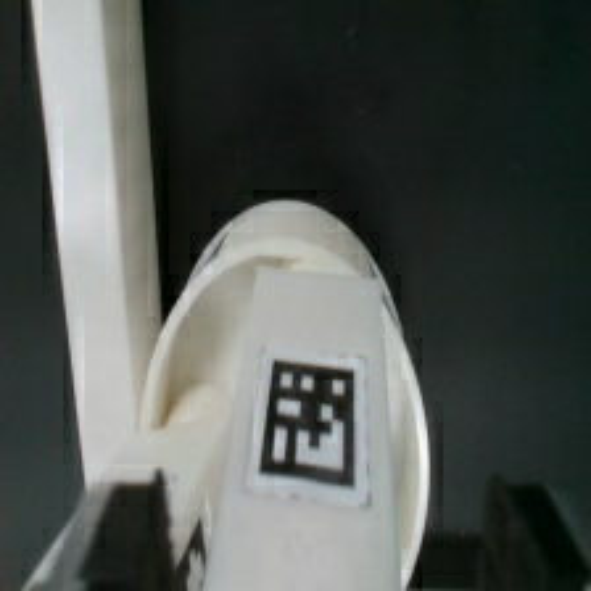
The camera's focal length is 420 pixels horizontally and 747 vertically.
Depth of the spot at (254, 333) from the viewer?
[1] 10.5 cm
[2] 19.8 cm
1
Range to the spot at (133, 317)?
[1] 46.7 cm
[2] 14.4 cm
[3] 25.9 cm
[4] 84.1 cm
2
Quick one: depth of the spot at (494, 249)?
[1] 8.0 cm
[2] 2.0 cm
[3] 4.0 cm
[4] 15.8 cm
4
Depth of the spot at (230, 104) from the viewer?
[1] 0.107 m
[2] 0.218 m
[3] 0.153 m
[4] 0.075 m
3
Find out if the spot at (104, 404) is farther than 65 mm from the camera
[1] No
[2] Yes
2
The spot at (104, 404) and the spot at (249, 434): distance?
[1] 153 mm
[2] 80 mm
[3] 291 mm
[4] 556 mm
2
